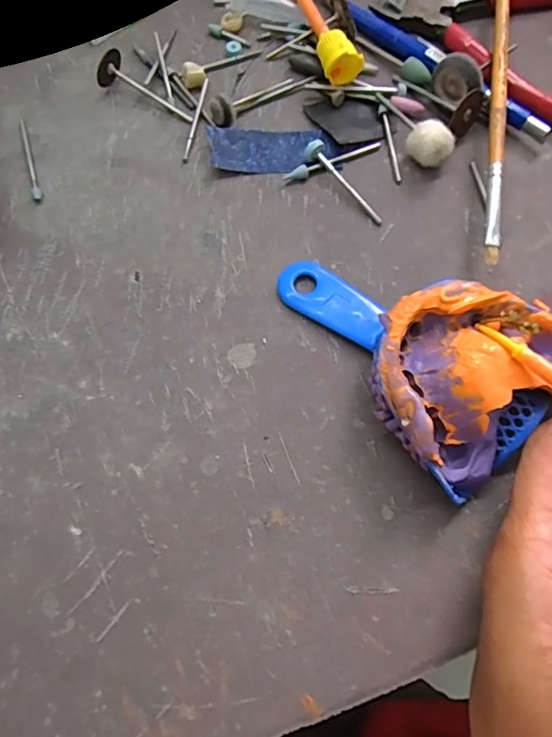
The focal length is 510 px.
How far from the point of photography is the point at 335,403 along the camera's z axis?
19.6 cm

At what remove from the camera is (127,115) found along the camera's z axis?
23.8cm

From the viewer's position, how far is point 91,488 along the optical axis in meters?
0.185

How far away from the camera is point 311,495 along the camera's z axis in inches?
7.30

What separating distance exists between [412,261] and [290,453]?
9.6cm

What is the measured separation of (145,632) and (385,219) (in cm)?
18.4

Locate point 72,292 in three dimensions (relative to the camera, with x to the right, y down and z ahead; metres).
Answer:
(-0.083, -0.031, 0.209)

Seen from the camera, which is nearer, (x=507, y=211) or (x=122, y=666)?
(x=122, y=666)

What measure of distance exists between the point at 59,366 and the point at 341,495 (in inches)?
4.65

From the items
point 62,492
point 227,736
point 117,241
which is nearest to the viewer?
point 227,736

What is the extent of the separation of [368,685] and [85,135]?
249 mm

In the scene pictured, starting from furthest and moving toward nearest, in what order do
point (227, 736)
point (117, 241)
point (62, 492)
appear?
point (117, 241)
point (62, 492)
point (227, 736)

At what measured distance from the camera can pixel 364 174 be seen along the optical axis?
0.751 feet

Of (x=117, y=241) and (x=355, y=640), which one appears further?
(x=117, y=241)

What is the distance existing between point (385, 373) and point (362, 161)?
4.37 inches

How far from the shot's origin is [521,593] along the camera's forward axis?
14.0 centimetres

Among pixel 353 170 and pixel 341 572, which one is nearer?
pixel 341 572

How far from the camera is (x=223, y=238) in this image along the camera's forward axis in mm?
218

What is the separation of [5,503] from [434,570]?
5.99 inches

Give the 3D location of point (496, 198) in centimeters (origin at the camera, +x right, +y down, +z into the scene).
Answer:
(8.8, -6.8, 20.5)

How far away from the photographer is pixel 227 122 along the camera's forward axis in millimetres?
230

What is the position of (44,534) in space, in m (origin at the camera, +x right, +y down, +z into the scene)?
(-0.081, 0.058, 0.180)

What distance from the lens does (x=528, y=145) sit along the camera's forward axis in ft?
0.770
